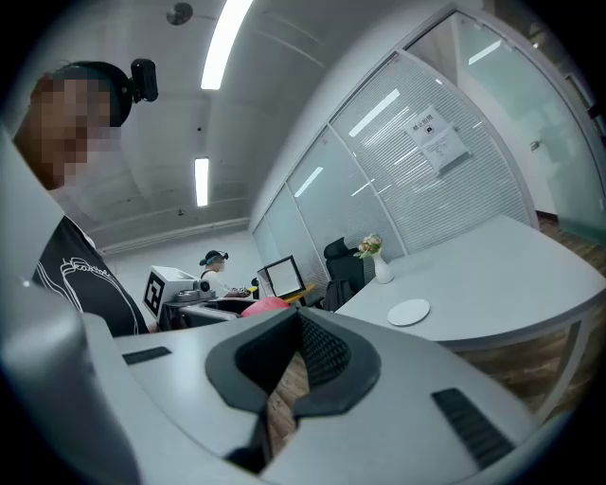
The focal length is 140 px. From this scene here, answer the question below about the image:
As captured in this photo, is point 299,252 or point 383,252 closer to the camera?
point 383,252

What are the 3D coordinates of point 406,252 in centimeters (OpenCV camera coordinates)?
(93.5, 11.9, 111.8)

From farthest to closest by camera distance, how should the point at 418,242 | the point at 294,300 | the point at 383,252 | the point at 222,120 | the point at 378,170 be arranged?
the point at 222,120 > the point at 294,300 > the point at 383,252 > the point at 378,170 > the point at 418,242

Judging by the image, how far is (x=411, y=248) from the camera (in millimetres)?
1096

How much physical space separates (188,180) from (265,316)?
13.075 ft

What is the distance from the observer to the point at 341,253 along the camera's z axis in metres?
1.435

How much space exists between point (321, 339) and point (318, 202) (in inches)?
74.20

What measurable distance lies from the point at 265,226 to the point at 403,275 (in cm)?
294.8

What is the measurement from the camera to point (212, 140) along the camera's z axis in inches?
85.11

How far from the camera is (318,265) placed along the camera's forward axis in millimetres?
2131

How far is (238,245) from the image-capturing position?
3812mm

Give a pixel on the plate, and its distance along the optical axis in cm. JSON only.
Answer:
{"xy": [409, 312], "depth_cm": 40.5}

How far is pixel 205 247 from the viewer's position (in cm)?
337.8

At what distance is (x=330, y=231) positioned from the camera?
181.8 centimetres

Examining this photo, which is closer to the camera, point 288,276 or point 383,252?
point 383,252

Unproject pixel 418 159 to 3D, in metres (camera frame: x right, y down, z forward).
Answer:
(0.938, -0.645, 0.887)

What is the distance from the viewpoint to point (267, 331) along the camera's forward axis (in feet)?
0.246

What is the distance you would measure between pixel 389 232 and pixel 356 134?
103.9 centimetres
